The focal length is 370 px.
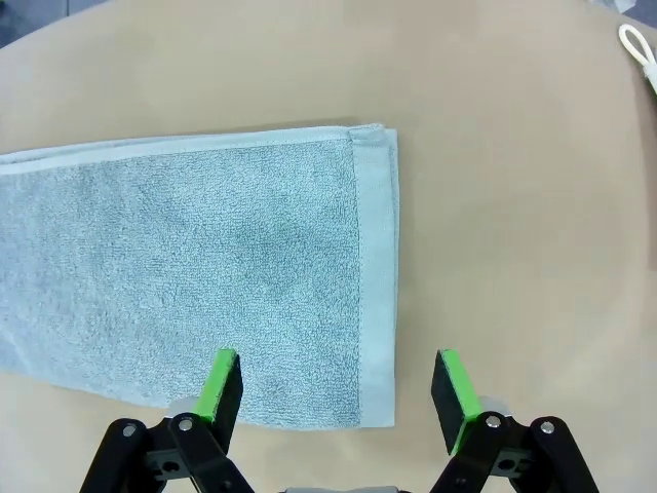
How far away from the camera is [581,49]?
174 millimetres

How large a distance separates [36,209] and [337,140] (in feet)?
0.70

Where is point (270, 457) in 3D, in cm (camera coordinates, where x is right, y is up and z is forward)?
(-4.1, -13.7, 22.5)

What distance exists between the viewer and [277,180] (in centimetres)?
19.5

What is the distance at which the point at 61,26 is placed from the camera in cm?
18.2

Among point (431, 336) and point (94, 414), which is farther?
point (94, 414)

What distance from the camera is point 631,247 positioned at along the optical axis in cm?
19.2

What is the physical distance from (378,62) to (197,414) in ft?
0.61

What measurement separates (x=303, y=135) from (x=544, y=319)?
0.18m

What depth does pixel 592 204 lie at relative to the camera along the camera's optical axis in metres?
0.19

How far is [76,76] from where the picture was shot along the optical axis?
0.19 m

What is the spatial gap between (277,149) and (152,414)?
0.645 feet

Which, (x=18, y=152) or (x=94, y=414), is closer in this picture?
(x=18, y=152)

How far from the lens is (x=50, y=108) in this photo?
192 mm

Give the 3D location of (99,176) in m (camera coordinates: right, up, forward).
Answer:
(-0.145, 0.050, 0.198)

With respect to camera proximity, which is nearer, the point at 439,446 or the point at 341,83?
the point at 341,83

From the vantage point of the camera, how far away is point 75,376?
8.77 inches
